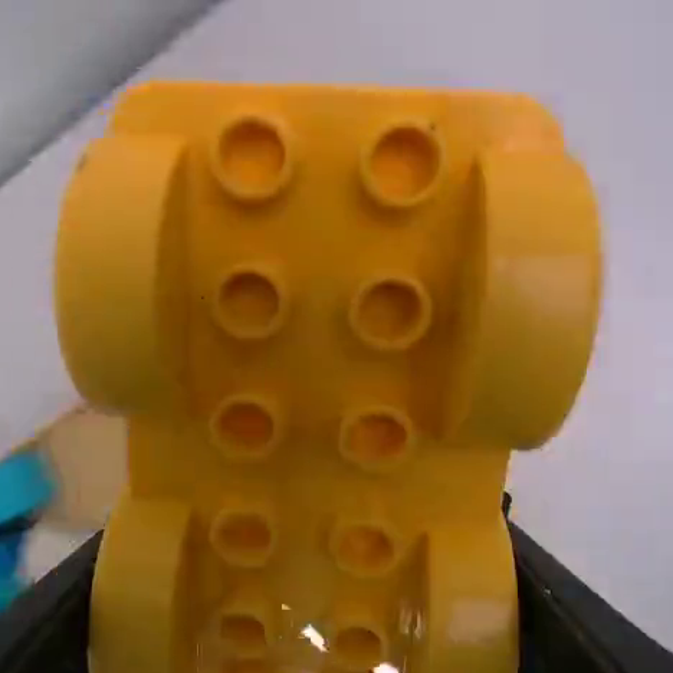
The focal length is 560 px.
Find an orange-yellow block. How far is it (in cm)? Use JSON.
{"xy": [327, 291], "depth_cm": 6.8}
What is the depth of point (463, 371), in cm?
6.2
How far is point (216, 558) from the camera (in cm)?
7.9
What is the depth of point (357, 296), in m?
0.07
